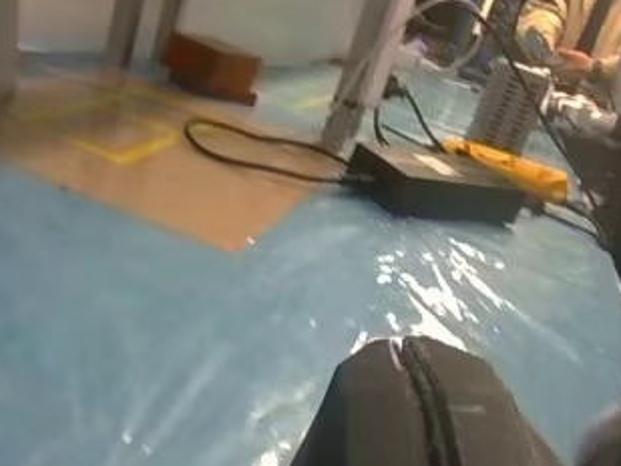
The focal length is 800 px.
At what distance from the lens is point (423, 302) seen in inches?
25.87

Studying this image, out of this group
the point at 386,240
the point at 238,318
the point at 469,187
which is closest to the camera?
the point at 238,318

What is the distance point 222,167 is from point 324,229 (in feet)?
0.528

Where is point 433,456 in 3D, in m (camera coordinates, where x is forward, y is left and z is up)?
(0.071, -0.011, -0.021)

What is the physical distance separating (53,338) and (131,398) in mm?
70

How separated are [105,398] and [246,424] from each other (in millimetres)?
76

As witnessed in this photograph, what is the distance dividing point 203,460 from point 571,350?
14.91 inches

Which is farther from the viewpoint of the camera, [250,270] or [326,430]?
[250,270]

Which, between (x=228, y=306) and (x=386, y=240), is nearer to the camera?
(x=228, y=306)

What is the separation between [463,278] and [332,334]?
0.746 ft

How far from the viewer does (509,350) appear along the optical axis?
61.3 cm

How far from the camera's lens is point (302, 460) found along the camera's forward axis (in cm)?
7.6

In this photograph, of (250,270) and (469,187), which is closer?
(250,270)

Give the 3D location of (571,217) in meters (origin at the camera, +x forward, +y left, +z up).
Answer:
(1.095, -0.361, 0.019)

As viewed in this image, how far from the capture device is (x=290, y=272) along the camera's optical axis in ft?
2.103

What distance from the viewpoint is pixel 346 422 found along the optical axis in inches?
2.94

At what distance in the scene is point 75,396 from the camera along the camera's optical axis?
1.326 ft

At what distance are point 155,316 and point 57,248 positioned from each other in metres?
0.110

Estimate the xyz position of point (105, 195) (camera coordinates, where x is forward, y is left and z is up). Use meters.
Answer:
(0.691, 0.178, 0.031)

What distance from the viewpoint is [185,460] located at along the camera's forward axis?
0.380 meters

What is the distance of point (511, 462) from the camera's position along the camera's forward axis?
0.071 metres

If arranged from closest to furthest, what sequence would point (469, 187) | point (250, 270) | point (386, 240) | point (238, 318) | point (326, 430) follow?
1. point (326, 430)
2. point (238, 318)
3. point (250, 270)
4. point (386, 240)
5. point (469, 187)

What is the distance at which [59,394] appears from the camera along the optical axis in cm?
40.3
